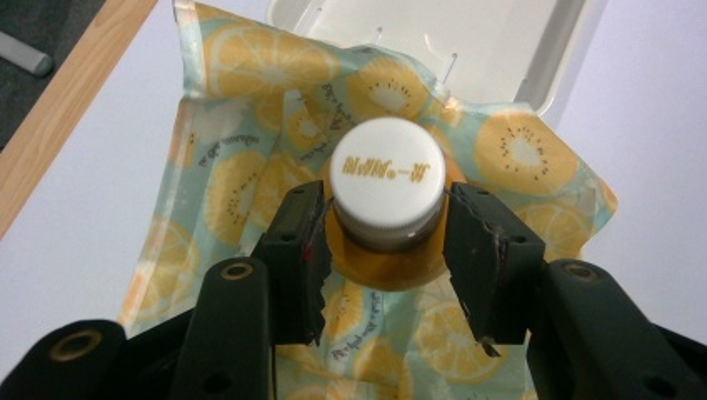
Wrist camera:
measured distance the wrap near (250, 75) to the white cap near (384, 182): 92 millimeters
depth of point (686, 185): 242 millimeters
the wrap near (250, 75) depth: 142 millimeters
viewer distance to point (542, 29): 277 millimeters
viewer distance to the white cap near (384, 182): 77 millimeters
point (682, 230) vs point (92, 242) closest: point (682, 230)
